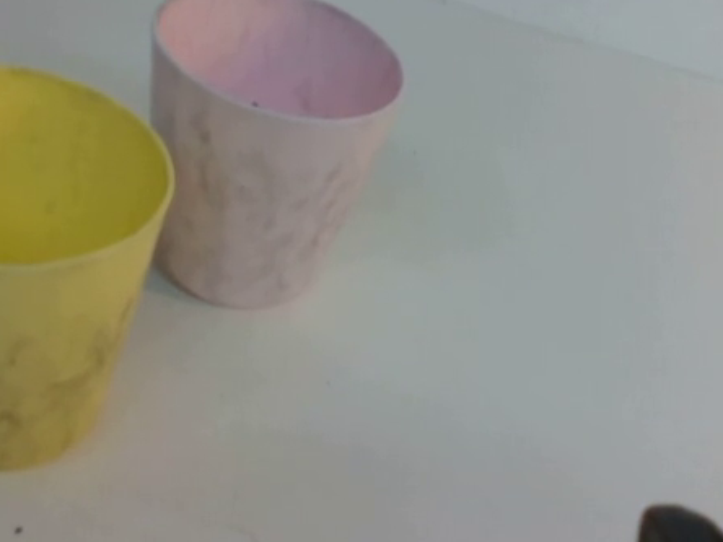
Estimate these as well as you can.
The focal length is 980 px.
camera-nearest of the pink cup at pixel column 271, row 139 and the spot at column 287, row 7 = pink cup at pixel column 271, row 139
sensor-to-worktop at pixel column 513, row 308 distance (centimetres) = 39
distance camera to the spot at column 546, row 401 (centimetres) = 36
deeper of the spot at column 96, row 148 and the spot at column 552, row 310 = spot at column 552, row 310
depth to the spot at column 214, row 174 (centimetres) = 30
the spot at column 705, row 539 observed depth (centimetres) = 10
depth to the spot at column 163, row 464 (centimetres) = 29
